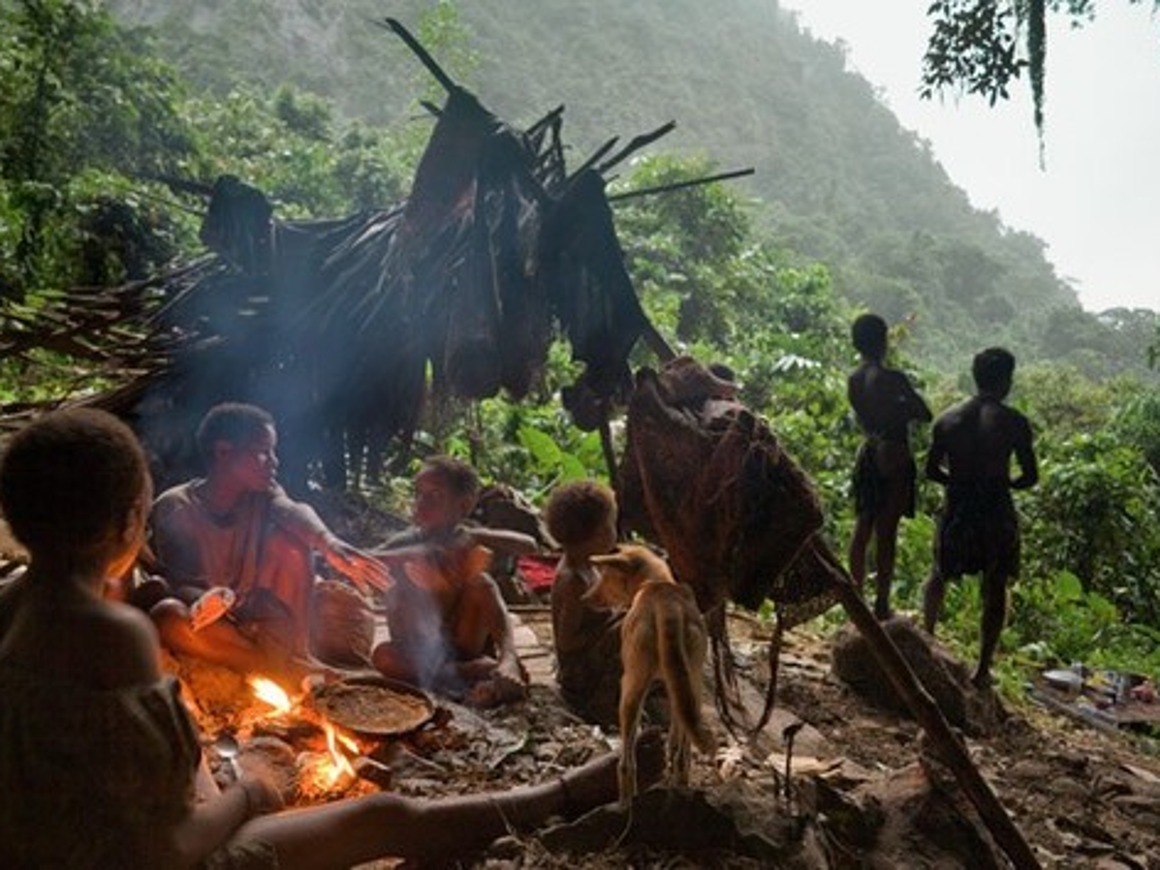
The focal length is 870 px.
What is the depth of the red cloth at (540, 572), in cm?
696.9
